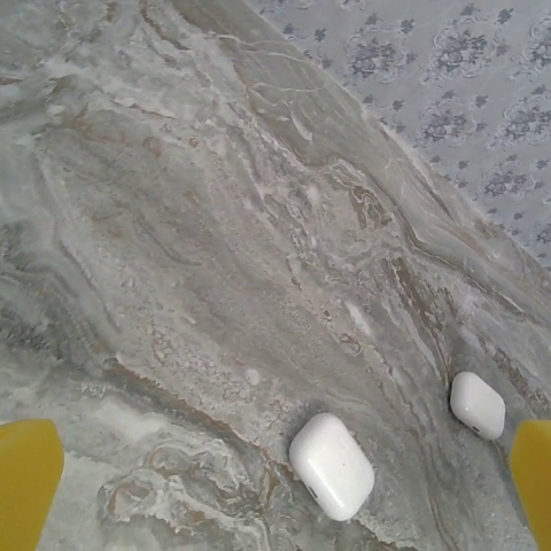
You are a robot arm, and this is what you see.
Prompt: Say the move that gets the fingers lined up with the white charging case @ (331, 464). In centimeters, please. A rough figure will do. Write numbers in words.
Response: right three centimetres / down fifteen centimetres

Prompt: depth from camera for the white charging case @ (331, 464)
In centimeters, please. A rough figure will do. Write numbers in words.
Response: twenty-seven centimetres

